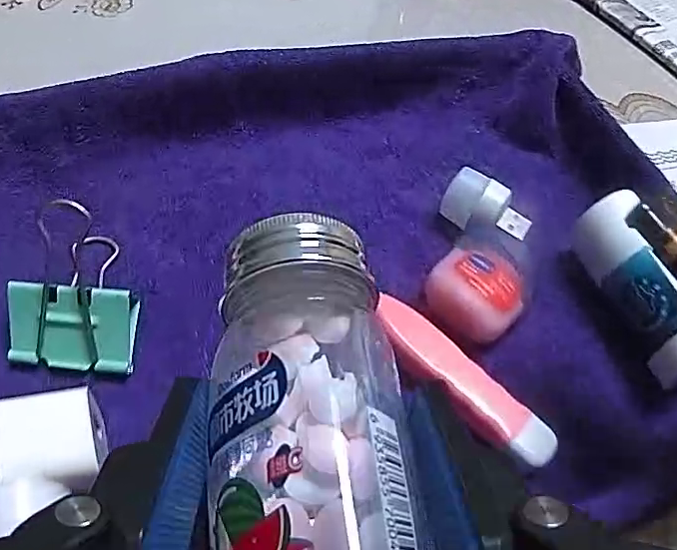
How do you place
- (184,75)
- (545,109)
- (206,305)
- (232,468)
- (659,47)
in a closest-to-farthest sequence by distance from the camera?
1. (232,468)
2. (206,305)
3. (184,75)
4. (545,109)
5. (659,47)

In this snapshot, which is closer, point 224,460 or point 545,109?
point 224,460

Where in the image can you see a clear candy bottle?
(315, 445)

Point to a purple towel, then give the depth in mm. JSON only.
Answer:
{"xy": [220, 136], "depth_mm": 248}

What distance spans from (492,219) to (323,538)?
0.552 ft

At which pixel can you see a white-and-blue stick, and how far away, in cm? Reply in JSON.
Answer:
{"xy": [639, 290], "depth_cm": 20.9}

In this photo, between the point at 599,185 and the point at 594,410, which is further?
the point at 599,185

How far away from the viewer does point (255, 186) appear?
241 millimetres

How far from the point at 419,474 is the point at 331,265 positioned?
4.2cm

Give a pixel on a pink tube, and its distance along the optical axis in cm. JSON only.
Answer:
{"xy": [464, 385], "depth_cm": 19.2}

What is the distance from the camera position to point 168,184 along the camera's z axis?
234 millimetres

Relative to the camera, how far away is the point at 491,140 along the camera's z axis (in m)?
0.282

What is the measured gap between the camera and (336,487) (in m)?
0.089

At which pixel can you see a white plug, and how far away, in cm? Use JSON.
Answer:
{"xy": [35, 445], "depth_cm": 14.3}

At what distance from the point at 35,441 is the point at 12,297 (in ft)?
0.176

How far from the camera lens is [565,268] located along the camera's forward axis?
0.799 ft

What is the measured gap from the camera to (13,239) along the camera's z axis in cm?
20.5

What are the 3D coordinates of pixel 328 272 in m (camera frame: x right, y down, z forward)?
(-0.002, -0.001, 0.115)

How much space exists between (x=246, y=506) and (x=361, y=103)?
0.209 m

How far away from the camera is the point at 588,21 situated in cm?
39.4

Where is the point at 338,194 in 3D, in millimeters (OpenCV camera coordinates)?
(0, -32, 246)

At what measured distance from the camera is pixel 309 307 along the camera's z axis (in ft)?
0.365

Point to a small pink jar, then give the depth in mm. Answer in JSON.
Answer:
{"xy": [476, 290], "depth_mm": 205}
